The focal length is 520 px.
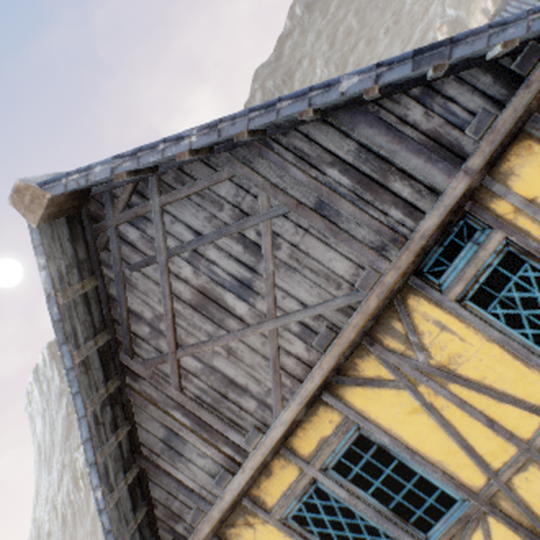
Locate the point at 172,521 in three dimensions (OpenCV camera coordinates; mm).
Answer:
(-1041, 2668, 5735)

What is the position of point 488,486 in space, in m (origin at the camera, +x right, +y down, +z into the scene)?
(2.07, 2.04, 5.04)

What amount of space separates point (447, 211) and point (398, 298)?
96 cm

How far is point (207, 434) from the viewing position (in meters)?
5.34

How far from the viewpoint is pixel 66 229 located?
15.5ft

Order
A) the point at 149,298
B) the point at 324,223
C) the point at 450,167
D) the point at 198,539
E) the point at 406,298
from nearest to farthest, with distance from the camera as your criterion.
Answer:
the point at 450,167 < the point at 324,223 < the point at 406,298 < the point at 149,298 < the point at 198,539

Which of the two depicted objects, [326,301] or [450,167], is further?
[326,301]

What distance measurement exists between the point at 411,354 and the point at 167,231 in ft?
8.31

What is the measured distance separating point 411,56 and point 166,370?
362 cm

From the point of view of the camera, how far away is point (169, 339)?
5.11m

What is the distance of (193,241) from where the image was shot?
15.7 ft

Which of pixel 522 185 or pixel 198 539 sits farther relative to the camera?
pixel 198 539

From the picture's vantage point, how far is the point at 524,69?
378 centimetres

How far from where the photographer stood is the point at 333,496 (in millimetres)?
5491

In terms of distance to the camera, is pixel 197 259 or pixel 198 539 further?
pixel 198 539

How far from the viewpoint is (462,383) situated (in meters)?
4.82

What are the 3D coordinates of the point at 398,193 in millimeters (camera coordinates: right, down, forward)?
(1057, -636, 4279)

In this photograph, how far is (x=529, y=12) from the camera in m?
3.18

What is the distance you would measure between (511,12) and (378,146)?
14.2 metres

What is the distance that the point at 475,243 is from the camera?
177 inches

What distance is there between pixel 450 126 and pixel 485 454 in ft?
10.0

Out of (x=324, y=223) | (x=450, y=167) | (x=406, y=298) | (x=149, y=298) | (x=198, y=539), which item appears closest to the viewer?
(x=450, y=167)

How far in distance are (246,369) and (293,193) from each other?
1.75 meters
